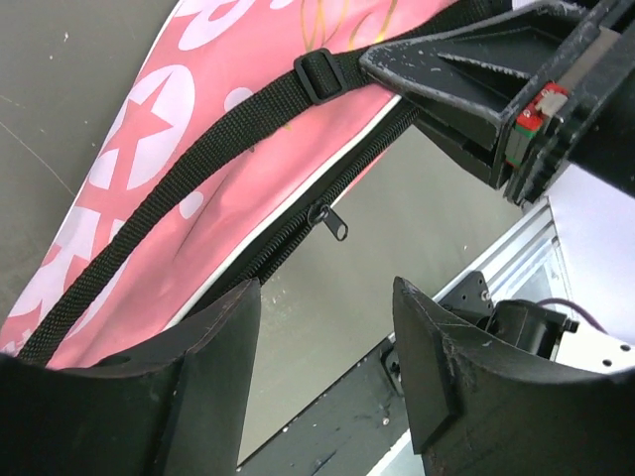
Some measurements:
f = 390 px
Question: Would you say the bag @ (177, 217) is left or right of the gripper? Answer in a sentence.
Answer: Relative to the gripper, the bag @ (177, 217) is on the left.

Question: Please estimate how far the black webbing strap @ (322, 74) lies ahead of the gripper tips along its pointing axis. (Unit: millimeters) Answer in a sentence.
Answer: The approach-axis offset between the TCP and the black webbing strap @ (322, 74) is 86 millimeters.

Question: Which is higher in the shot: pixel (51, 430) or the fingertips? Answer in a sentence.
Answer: The fingertips are higher in the shot.

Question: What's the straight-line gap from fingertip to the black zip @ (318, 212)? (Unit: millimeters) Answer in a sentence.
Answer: The gap from the gripper tips to the black zip @ (318, 212) is around 37 millimeters.

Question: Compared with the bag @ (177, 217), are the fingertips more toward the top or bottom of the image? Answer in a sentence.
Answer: The fingertips are closer to the bottom edge than the bag @ (177, 217).

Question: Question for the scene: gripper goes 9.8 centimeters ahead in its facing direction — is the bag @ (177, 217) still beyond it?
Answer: nope

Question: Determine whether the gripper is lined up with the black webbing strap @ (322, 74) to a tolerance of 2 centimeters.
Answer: nope

